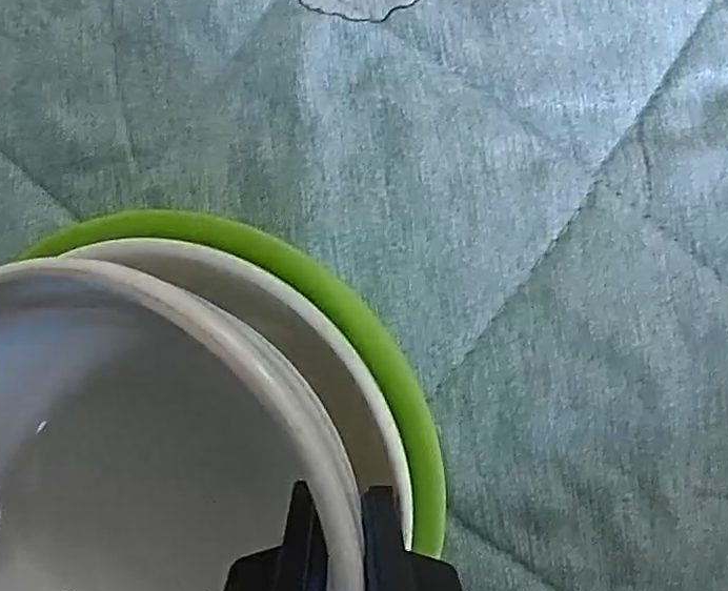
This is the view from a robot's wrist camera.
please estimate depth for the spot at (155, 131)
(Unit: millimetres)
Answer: Roughly 177 mm from the viewpoint.
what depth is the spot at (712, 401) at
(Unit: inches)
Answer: The spot at (712, 401) sits about 6.4 in away.
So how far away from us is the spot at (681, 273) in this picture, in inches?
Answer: About 6.6 in from the camera.
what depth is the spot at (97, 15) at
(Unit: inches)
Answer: Looks like 7.1 in.
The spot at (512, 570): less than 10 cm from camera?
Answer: nope
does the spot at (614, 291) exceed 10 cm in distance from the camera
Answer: yep
